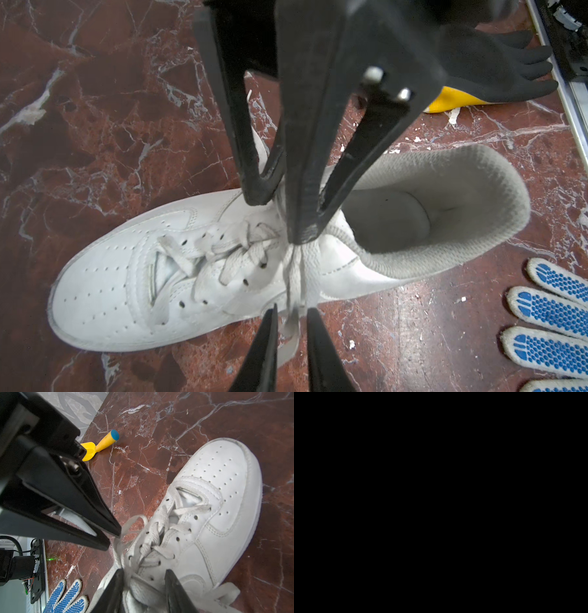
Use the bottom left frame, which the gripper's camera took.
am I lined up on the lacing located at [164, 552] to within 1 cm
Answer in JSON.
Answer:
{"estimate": false}
